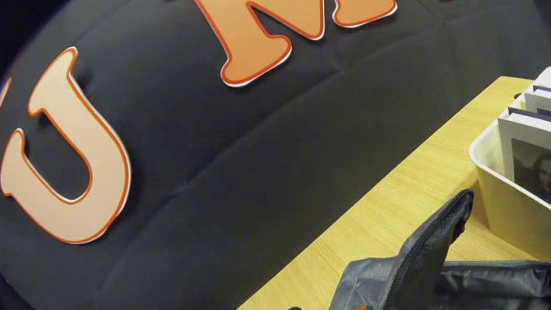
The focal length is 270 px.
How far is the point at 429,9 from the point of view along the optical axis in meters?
0.47

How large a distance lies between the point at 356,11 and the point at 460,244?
53.7 cm

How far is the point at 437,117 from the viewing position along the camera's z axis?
60.7cm

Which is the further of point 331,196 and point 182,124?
point 331,196

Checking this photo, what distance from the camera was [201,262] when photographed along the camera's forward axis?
0.50 metres

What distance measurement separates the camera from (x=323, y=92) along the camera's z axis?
1.546 ft

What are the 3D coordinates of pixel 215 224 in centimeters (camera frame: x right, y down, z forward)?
(-12.1, 14.1, 48.4)

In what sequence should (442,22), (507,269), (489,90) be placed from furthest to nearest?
1. (489,90)
2. (442,22)
3. (507,269)

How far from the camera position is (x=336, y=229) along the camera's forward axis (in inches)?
22.82

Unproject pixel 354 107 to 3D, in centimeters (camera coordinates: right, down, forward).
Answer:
(15.3, -11.2, 50.7)

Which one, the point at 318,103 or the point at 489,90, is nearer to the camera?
the point at 318,103

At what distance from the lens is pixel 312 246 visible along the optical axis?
0.59 meters

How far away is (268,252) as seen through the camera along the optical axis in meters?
0.56

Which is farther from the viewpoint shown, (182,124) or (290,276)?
(290,276)

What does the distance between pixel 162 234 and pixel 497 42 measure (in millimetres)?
1108

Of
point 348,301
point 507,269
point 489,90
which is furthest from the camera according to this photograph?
point 489,90

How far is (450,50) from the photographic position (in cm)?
53.6

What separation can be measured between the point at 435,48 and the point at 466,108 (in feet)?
0.83

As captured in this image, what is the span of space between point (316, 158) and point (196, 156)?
23.2cm

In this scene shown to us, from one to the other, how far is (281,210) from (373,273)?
0.23 meters

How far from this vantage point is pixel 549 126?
0.17 metres

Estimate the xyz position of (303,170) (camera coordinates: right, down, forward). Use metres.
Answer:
(0.054, 0.035, 0.517)

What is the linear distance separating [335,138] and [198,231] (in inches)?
13.32
